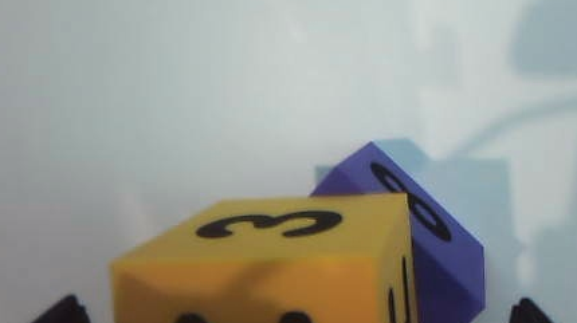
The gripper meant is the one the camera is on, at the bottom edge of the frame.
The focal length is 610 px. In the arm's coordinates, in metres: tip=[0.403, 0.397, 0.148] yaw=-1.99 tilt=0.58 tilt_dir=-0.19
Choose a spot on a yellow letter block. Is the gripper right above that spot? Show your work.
Yellow letter block: pixel (277, 300)
Going straight down, the gripper lands at: (315, 299)
Offset right in the image: about -0.006 m
Offset up in the image: about -0.001 m
Image right, in the arm's axes = (cos(yaw), sin(yaw)) = (cos(-1.99), sin(-1.99)) = (-0.407, -0.913)
Image up, in the arm's axes = (-sin(yaw), cos(yaw)) = (0.913, -0.407)
Move = offset right * image right + offset up * image up = -0.006 * (-0.407, -0.913) + (-0.001) * (0.913, -0.407) = (0.002, 0.006) m
New position = tip + move = (0.403, 0.397) + (0.002, 0.006) = (0.405, 0.403) m
Length of the move = sqrt(0.002^2 + 0.006^2) = 0.006 m
Lined up (within 0.02 m)? 0.006 < 0.02, so yes
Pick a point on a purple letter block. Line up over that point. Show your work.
Purple letter block: pixel (447, 253)
Going straight down, the gripper lands at: (315, 299)
Offset right in the image: about 0.022 m
Offset up in the image: about -0.008 m, after correcting for the viewing angle (in raw pixels, the point is above the landing spot)
Image right, in the arm's axes = (cos(yaw), sin(yaw)) = (cos(-1.99), sin(-1.99)) = (-0.407, -0.913)
Image up, in the arm's axes = (-sin(yaw), cos(yaw)) = (0.913, -0.407)
Move = offset right * image right + offset up * image up = 0.022 * (-0.407, -0.913) + (-0.008) * (0.913, -0.407) = (-0.016, -0.017) m
New position = tip + move = (0.403, 0.397) + (-0.016, -0.017) = (0.387, 0.380) m
Length of the move = sqrt((-0.016)^2 + (-0.017)^2) = 0.023 m
Already lined up (within 0.02 m)? 0.023 >= 0.02, so no
